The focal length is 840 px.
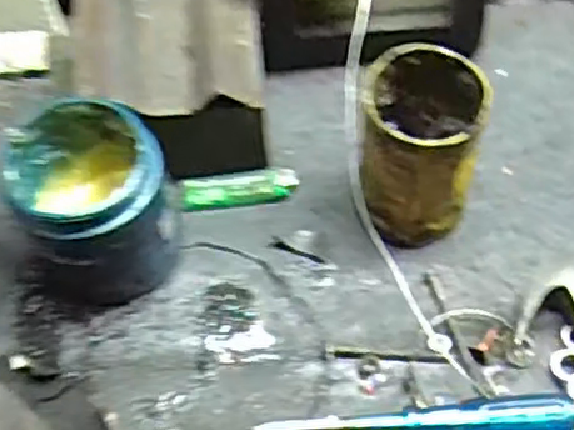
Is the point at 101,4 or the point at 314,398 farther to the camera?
the point at 101,4

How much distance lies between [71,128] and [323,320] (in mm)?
201

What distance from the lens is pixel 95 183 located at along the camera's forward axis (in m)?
0.56

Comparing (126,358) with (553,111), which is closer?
(126,358)

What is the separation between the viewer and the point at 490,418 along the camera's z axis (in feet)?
1.60

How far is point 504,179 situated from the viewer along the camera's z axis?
612 mm

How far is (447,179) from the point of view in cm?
51.4

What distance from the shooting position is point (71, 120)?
1.797ft

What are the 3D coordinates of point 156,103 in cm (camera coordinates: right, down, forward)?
(-8.2, -6.9, 55.6)

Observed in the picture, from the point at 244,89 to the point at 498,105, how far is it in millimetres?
208

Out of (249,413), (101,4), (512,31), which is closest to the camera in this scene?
(249,413)

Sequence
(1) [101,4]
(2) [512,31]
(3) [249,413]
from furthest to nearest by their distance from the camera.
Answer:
(2) [512,31] > (1) [101,4] > (3) [249,413]

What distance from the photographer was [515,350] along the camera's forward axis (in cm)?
53.4

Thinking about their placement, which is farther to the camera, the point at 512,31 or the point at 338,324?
the point at 512,31

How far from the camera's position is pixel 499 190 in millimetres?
606

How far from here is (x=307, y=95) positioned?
667 millimetres

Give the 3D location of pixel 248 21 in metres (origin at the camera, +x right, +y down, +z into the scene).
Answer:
(-0.025, -0.127, 0.587)

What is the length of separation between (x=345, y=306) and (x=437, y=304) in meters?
0.06

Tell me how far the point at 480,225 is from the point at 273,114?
0.18 metres

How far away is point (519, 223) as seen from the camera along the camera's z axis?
1.937ft

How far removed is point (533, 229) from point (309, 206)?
0.16 m

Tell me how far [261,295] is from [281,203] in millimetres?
77

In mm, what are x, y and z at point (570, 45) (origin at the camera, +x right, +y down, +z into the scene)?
(226, -133, 672)
